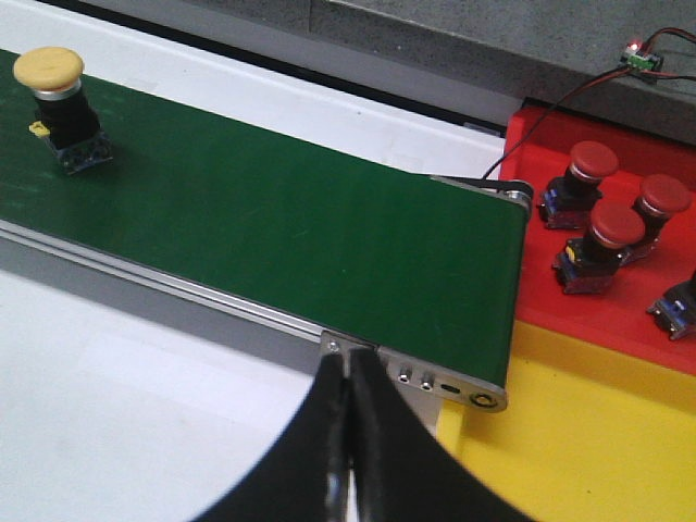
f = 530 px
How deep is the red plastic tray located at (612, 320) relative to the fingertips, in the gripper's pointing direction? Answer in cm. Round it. 28 cm ahead.
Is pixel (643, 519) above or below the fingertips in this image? In the image, pixel (643, 519) is below the fingertips.
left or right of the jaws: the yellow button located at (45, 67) Confirmed: left.
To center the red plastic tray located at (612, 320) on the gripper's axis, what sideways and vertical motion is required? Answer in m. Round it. Go 0.21 m right and 0.13 m down.
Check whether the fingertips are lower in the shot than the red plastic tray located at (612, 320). Yes.
